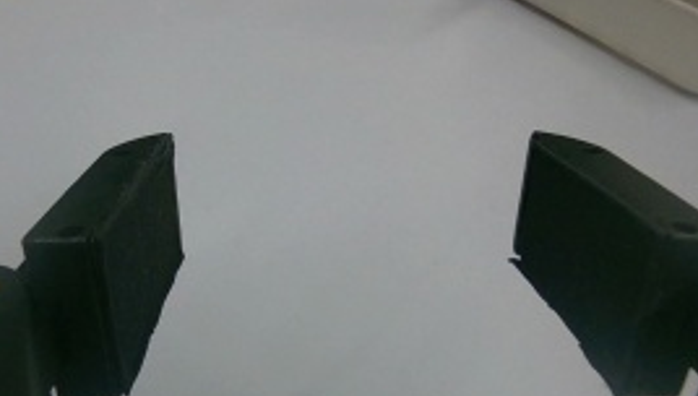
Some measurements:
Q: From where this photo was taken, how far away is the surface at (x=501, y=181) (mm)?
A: 287 millimeters.
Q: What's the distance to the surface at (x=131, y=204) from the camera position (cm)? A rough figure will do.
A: Close to 8 centimeters.
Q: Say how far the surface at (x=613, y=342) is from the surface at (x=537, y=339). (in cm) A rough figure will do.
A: Roughly 15 centimeters.
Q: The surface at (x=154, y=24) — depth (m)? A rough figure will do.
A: 0.33 meters or so.
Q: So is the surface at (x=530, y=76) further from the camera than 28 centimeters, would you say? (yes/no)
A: yes
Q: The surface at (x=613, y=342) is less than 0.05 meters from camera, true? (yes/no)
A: no
